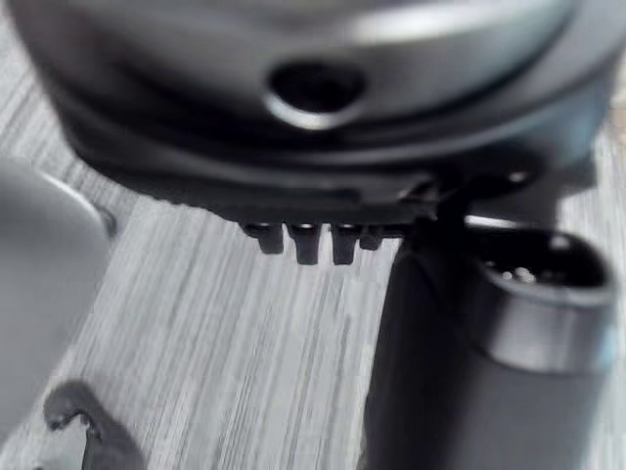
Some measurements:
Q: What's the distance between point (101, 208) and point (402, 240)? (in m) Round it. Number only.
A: 0.62
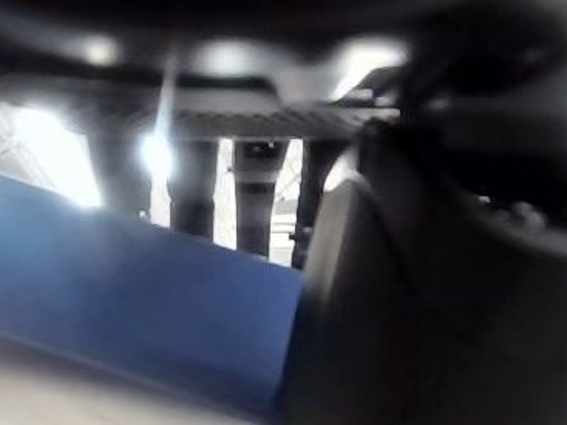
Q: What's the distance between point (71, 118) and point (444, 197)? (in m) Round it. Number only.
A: 0.05
